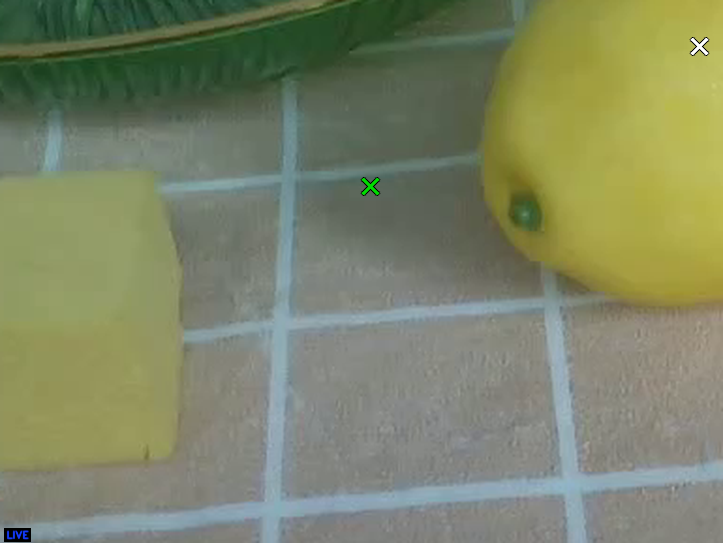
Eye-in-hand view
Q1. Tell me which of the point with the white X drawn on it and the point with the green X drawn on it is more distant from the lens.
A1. point with the green X drawn on it

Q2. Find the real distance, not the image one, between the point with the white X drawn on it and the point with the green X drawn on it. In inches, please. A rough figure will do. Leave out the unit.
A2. 4

